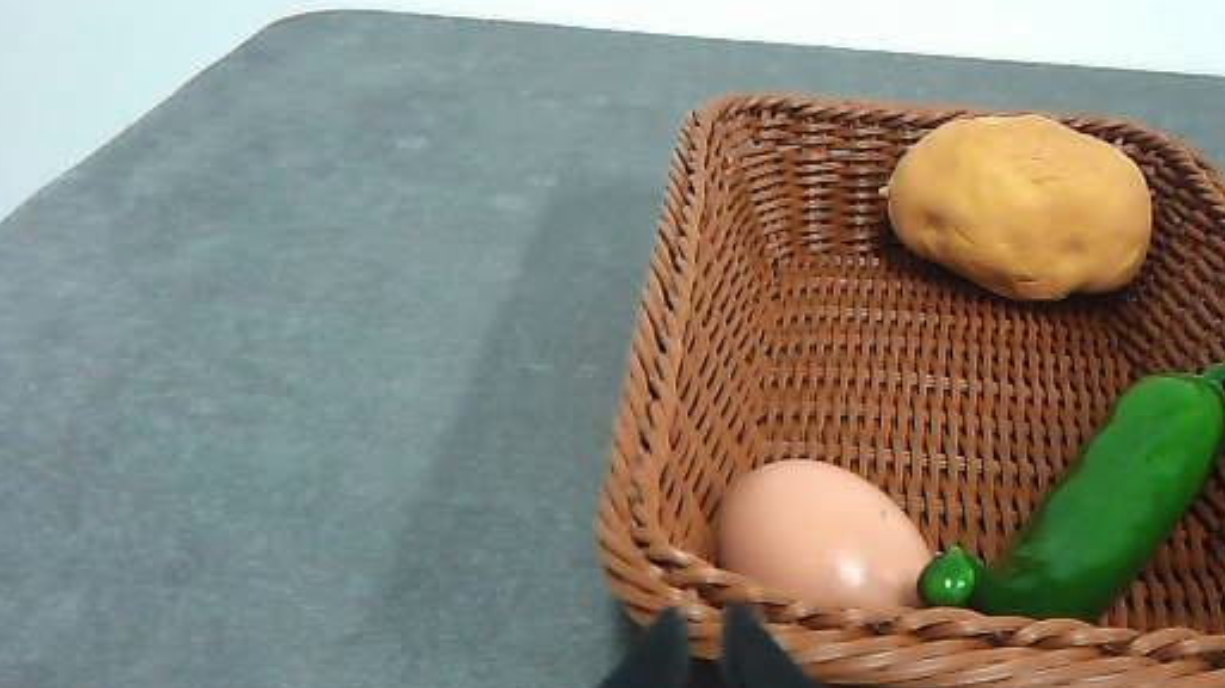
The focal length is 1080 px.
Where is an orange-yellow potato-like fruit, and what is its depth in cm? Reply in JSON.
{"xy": [1020, 201], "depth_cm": 36.9}
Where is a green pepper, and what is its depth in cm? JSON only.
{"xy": [1106, 498], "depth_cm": 27.2}
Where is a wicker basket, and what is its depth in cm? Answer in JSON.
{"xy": [712, 316], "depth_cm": 31.7}
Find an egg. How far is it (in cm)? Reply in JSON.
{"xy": [825, 538], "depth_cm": 24.0}
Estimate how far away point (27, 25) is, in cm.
71.0
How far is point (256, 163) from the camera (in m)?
0.494
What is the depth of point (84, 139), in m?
0.755
